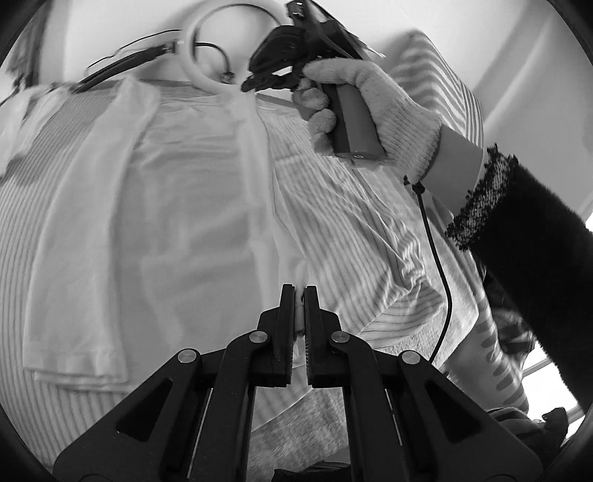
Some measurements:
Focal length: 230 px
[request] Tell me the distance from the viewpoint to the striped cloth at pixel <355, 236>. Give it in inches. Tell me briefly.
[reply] 10.2in, roughly.
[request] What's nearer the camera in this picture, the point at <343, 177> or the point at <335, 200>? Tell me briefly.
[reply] The closer one is the point at <335, 200>.
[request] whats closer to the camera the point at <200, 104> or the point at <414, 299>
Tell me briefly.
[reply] the point at <414, 299>
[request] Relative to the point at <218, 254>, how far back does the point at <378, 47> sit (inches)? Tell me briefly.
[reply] 10.9in.
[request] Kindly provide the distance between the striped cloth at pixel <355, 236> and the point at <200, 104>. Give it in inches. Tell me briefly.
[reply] approx 12.6in
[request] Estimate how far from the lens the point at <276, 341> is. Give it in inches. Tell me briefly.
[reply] It's 3.1in away.
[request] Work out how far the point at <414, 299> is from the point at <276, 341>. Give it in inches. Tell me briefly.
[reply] roughly 8.7in
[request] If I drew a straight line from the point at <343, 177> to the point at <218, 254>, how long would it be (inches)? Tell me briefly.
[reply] I'd say 9.4in.
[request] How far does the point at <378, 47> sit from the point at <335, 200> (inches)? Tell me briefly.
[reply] Straight line: 20.9in.
